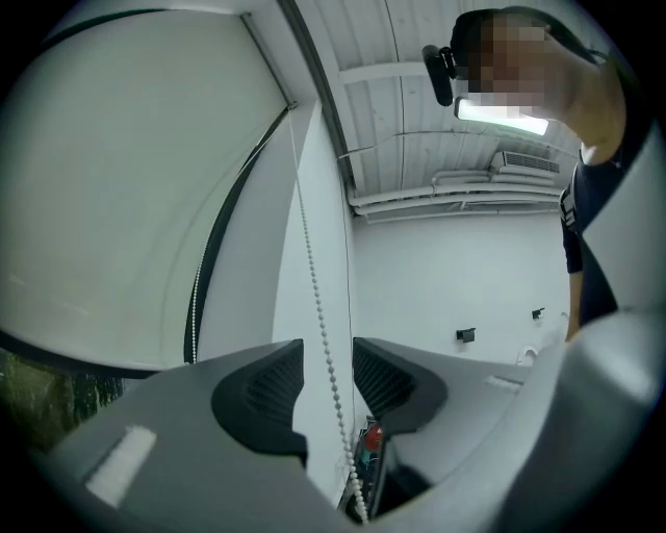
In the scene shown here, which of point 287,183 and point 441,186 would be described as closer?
point 287,183

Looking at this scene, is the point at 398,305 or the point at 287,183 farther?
the point at 398,305

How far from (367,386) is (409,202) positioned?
2.053m

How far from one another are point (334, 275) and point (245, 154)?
2.101 ft

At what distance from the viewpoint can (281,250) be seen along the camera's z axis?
1.022 ft

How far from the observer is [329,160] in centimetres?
101.6

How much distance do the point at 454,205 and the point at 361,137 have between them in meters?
1.498

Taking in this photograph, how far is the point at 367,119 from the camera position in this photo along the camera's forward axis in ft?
3.767

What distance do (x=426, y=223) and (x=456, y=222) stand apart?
45.1 centimetres

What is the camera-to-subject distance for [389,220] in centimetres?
198.5

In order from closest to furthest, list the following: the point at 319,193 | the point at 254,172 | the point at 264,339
the point at 264,339, the point at 254,172, the point at 319,193

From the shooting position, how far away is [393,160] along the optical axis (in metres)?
1.547

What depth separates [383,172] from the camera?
1.712 meters

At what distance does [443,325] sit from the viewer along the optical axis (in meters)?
1.383

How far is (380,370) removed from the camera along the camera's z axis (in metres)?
0.069

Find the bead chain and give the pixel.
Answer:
(319, 308)

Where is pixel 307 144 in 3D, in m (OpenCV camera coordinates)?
(-0.082, -0.466, 0.524)

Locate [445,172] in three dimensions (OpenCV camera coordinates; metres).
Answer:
(1.462, -1.140, 1.527)
